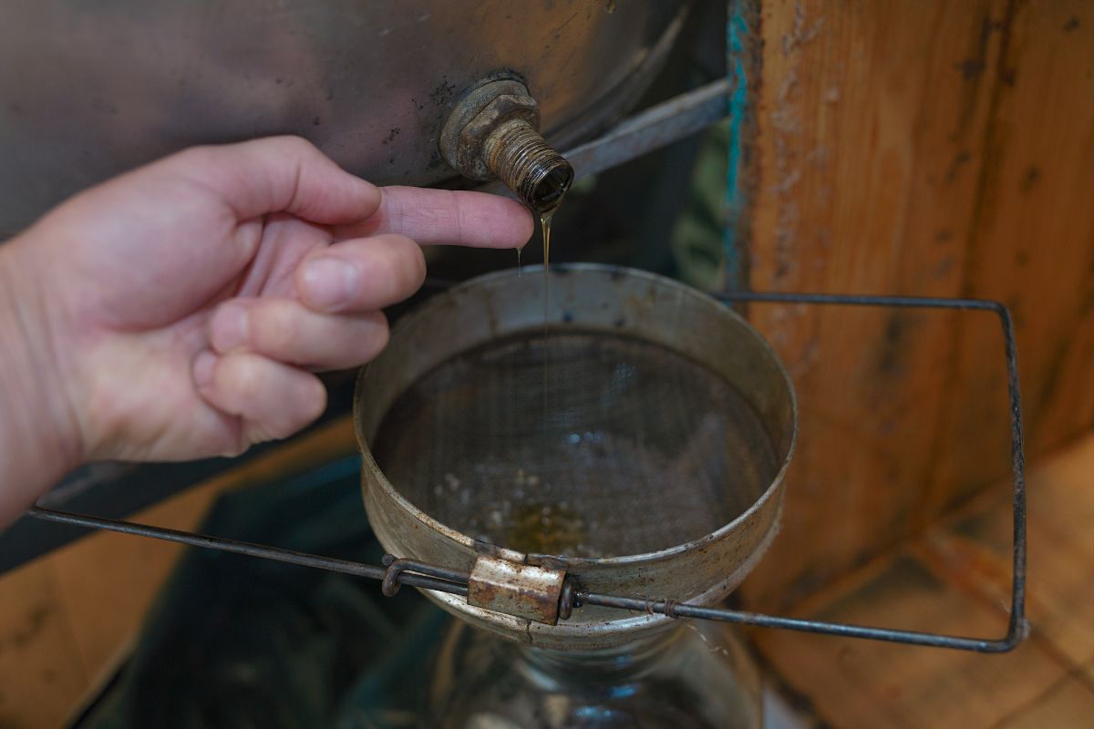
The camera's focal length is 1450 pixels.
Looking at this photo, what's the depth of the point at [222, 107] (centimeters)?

Close to 48.3 centimeters.

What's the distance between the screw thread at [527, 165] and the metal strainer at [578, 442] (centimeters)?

Around 20.6 centimeters, point to point.

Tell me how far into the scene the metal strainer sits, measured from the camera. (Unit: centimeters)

It's roughly 67.9 centimeters from the lens.

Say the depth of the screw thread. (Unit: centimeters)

50.4 centimeters.

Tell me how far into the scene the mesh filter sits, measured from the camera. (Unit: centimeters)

Depth: 67.9 centimeters.

